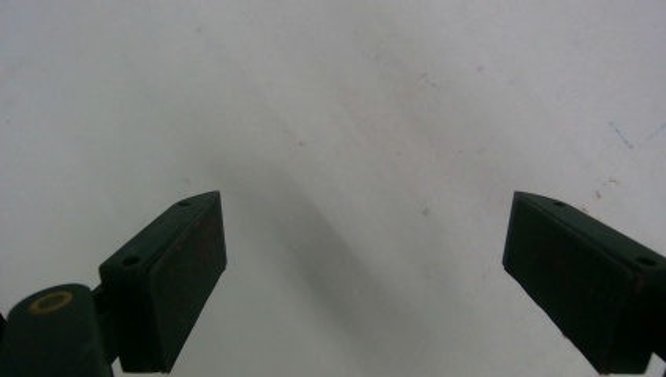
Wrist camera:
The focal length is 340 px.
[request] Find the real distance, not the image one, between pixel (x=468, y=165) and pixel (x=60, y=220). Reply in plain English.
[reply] The estimated distance from pixel (x=60, y=220) to pixel (x=468, y=165) is 17.8 cm.
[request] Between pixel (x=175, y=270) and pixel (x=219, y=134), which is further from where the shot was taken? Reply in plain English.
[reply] Between pixel (x=219, y=134) and pixel (x=175, y=270), the one lying at greater depth is pixel (x=219, y=134).
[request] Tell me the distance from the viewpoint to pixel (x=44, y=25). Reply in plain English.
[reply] From the lens, pixel (x=44, y=25) is about 14.7 cm away.
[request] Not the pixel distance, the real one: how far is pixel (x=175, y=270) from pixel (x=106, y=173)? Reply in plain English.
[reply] Straight-line distance, pixel (x=175, y=270) to pixel (x=106, y=173): 10.5 cm.
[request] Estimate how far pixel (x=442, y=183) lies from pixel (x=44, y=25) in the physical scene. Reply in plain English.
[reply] Between pixel (x=44, y=25) and pixel (x=442, y=183), the distance is 18.4 cm.
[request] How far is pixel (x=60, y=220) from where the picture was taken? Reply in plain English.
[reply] From where the picture was taken, pixel (x=60, y=220) is about 14.7 cm away.
